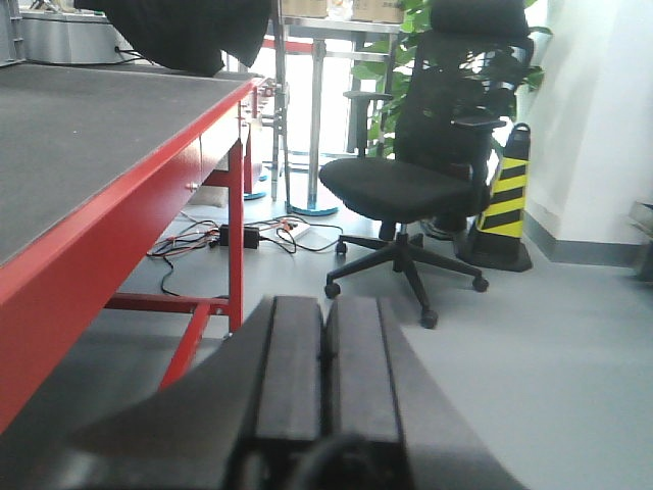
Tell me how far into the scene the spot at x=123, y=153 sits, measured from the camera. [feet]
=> 2.4
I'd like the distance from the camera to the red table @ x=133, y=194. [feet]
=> 1.9
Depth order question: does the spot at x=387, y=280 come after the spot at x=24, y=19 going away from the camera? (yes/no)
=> yes
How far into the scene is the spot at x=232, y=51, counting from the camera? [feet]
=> 5.2
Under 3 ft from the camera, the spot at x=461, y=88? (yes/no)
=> no
